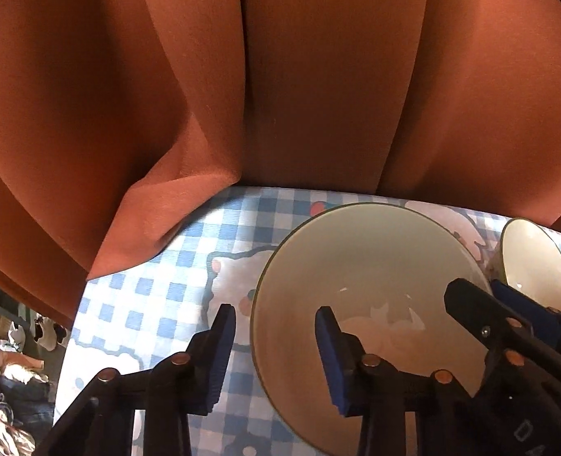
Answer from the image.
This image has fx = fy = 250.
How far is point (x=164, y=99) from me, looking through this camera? 8.2 inches
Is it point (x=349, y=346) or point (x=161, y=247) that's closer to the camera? point (x=349, y=346)
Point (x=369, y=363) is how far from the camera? 2.7 inches
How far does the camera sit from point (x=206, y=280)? 7.1 inches
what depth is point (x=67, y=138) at 6.6 inches
